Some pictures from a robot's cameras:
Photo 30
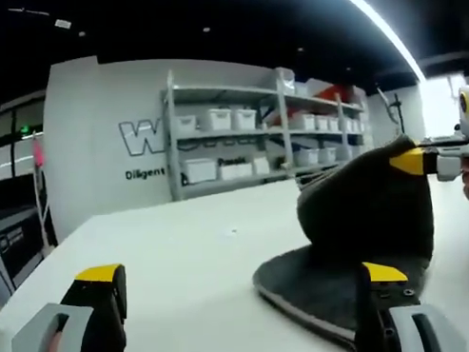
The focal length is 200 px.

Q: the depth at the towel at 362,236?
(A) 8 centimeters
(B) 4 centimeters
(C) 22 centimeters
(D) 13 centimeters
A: (C)
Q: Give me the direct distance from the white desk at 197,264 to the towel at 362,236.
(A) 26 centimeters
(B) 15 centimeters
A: (A)
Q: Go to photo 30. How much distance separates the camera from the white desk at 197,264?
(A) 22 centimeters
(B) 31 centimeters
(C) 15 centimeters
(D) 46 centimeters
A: (B)
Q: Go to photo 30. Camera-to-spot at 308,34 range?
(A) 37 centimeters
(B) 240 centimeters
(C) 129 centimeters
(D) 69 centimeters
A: (B)
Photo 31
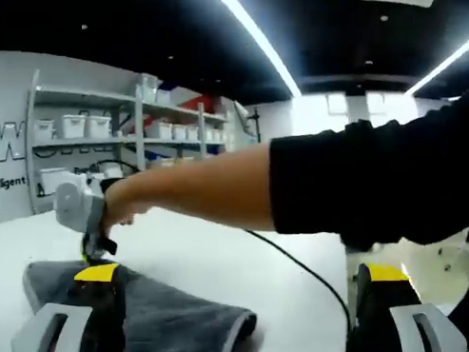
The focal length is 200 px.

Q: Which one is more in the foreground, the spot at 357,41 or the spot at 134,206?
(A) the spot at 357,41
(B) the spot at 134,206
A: (B)
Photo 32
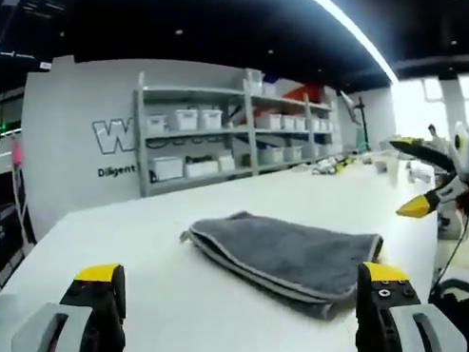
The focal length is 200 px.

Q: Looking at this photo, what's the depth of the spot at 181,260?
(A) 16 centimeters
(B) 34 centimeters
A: (B)
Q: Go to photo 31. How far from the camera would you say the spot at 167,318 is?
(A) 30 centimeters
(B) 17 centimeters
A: (B)
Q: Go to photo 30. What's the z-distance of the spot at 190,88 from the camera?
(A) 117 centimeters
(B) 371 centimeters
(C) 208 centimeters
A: (C)
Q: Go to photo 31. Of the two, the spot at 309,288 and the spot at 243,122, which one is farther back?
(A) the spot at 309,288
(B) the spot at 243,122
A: (B)
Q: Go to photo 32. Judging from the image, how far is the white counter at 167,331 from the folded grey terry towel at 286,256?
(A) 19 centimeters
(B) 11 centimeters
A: (A)
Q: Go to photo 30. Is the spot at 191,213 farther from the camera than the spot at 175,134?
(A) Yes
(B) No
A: (B)
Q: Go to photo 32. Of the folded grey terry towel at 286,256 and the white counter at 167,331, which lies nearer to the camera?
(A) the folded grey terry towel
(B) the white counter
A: (B)
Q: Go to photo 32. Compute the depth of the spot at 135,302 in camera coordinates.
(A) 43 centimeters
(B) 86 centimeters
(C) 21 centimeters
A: (C)
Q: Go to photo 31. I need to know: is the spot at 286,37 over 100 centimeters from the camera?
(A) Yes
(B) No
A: (A)
